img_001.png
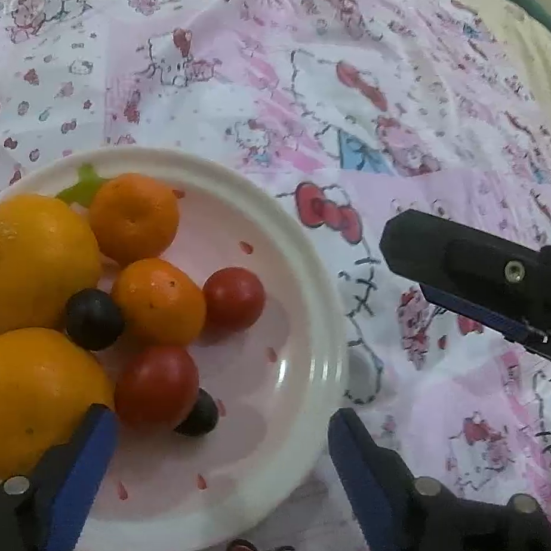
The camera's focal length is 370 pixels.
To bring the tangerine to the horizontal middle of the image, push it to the right.
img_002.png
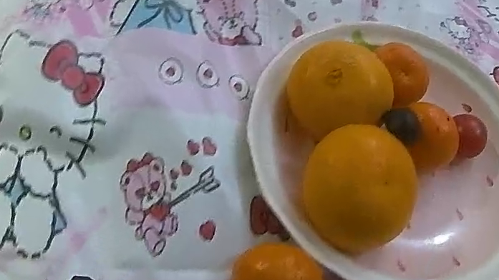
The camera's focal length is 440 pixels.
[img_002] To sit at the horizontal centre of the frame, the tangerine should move left.
